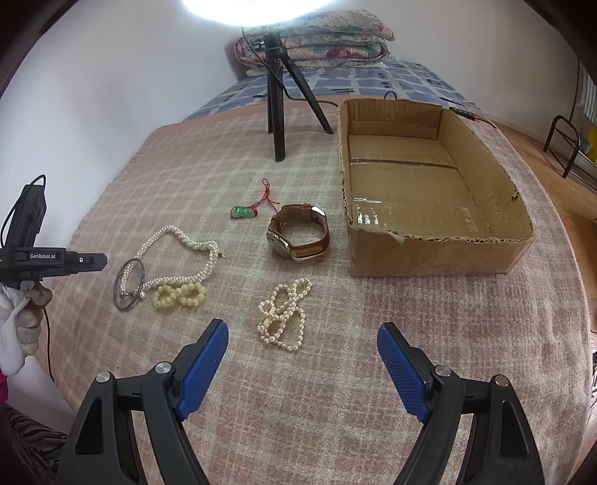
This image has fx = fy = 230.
### how wide is the wristwatch, more than 1.6 in?
yep

### What depth would a depth sensor at the camera report for the wristwatch?
around 7.9 in

